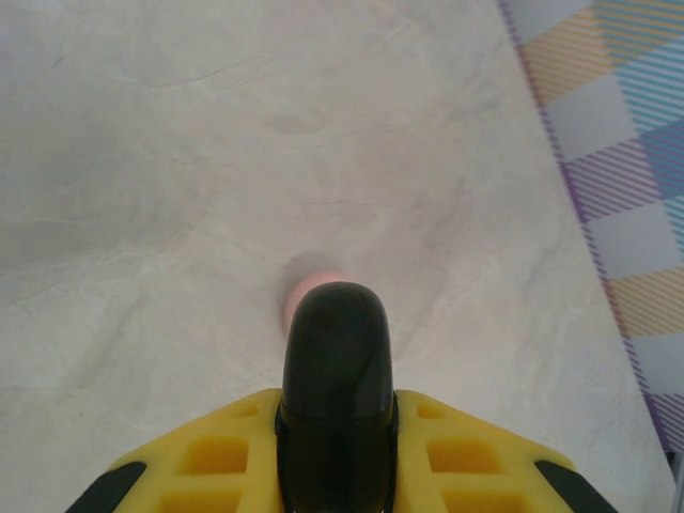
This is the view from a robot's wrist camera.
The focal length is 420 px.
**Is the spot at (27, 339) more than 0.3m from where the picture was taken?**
no

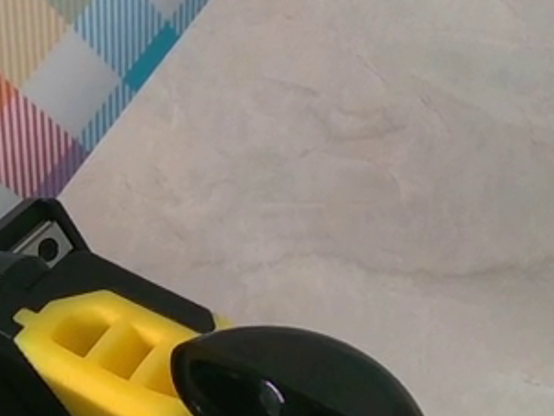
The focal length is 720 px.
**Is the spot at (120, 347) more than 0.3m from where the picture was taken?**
no

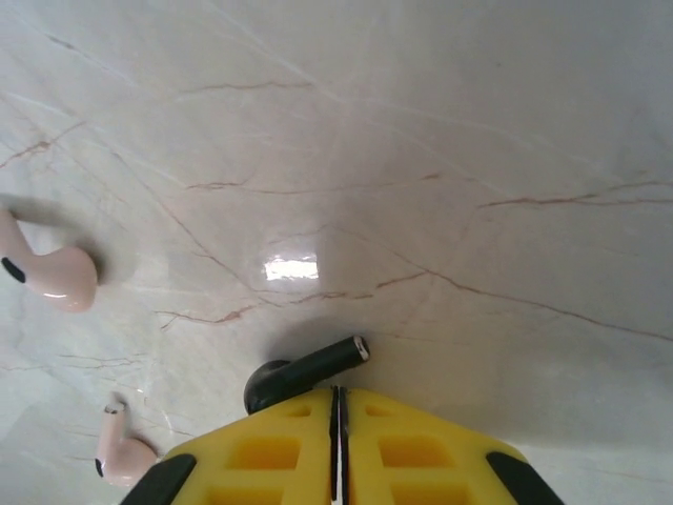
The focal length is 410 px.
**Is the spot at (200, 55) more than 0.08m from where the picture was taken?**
no

